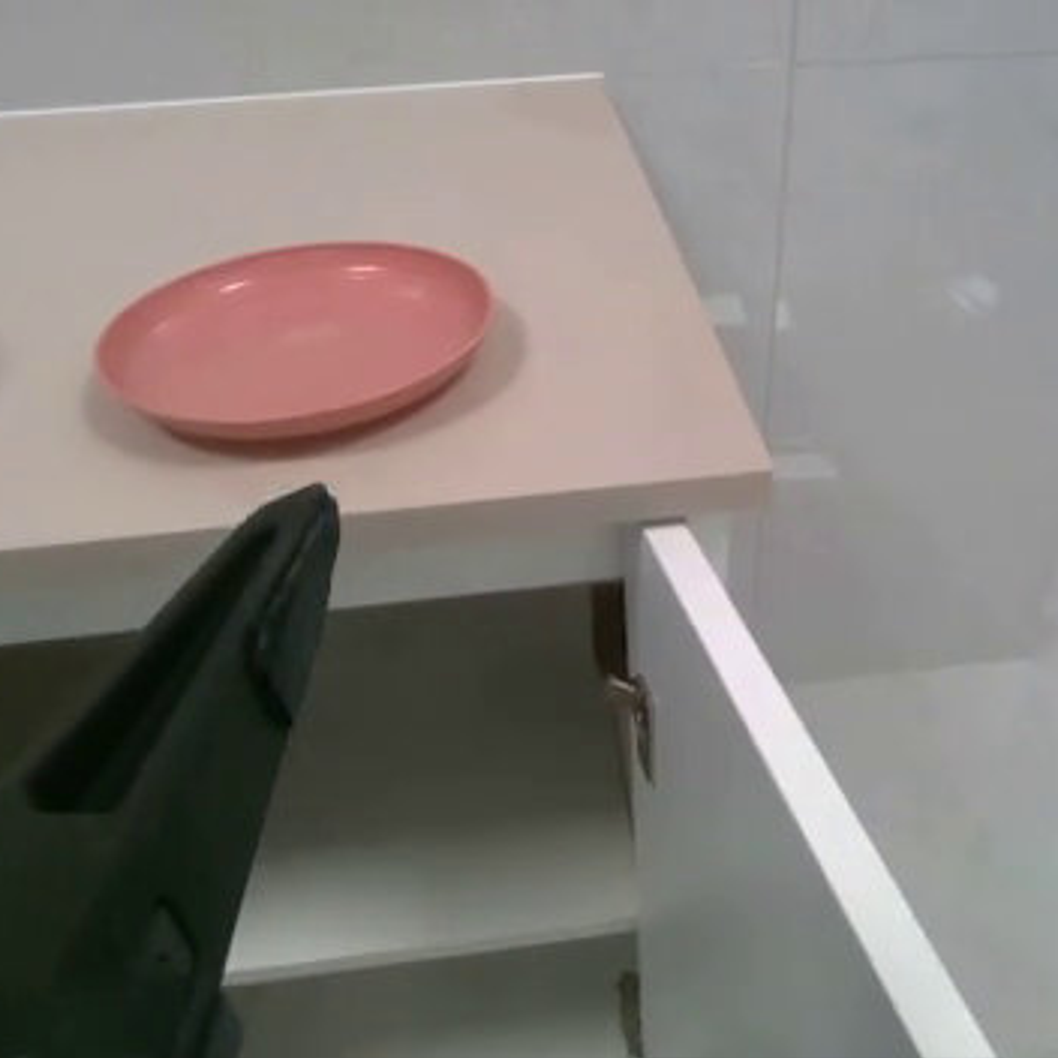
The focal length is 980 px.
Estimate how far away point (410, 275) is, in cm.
47.9
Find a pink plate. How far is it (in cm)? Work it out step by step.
Pixel: (281, 347)
Edge pixels: (100, 370), (490, 314)
Apparent size = √((490 - 100)² + (370 - 314)²) = 394 px
Real size ≈ 16.6 cm
Depth = focal length · real size / apparent size = 980 · 16.6 / 394 = 41.3 cm
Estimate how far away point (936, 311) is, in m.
1.025
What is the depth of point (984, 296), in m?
1.020
